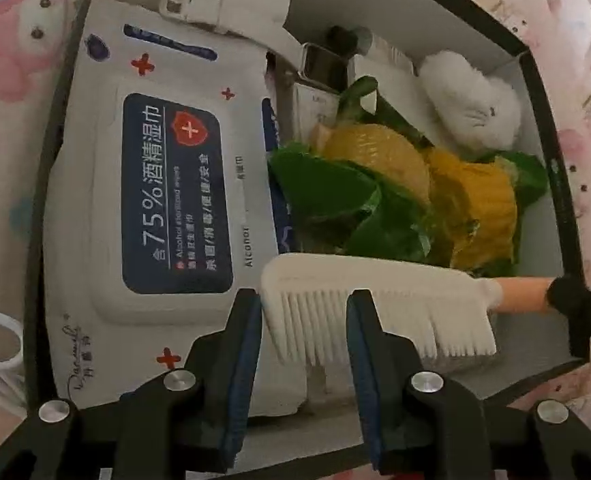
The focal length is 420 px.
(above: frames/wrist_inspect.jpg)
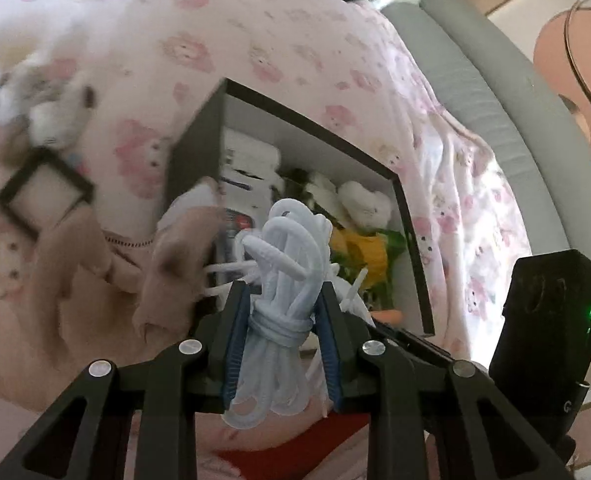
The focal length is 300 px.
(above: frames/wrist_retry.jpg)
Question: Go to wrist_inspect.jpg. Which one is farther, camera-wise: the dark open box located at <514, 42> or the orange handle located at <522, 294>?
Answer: dark open box

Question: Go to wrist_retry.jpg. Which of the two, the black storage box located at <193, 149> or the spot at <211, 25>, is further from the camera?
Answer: spot at <211, 25>

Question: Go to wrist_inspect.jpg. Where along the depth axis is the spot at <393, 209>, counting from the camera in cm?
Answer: 17.4

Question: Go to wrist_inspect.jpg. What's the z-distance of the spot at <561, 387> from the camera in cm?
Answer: 30.4

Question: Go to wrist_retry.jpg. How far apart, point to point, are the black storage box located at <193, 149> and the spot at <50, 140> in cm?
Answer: 13.2

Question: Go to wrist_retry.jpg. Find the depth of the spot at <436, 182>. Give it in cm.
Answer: 58.0

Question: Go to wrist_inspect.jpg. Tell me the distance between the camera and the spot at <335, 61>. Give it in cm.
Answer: 23.3

